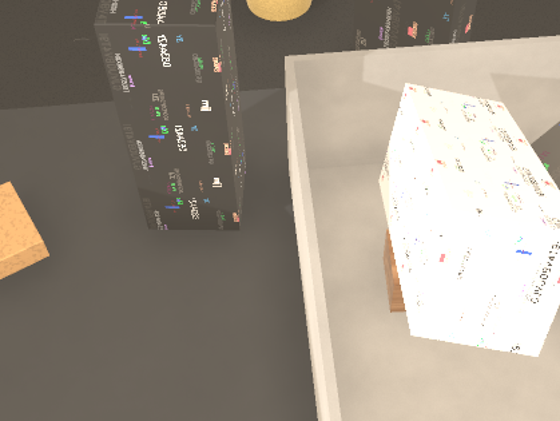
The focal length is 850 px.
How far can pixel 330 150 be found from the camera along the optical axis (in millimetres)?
657

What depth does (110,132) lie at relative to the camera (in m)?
0.708

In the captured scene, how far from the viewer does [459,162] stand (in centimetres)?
44.6

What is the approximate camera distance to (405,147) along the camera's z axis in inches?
20.45

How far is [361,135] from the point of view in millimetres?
647

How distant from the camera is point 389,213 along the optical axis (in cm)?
53.1

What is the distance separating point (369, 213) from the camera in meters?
0.646

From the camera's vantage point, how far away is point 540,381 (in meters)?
0.557

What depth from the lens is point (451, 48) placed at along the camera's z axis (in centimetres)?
58.3
